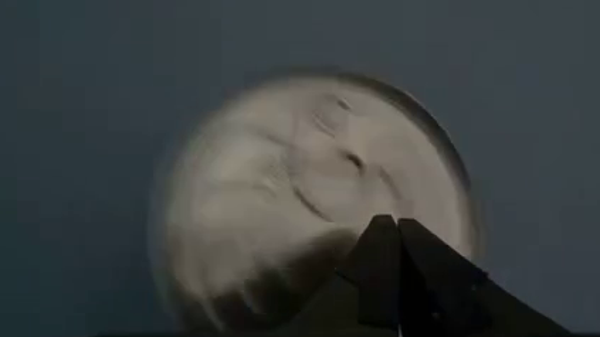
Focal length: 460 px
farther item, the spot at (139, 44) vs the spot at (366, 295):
the spot at (139, 44)
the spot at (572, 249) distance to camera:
17 cm
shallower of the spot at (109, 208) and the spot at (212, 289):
the spot at (212, 289)
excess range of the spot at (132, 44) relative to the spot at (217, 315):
4 cm
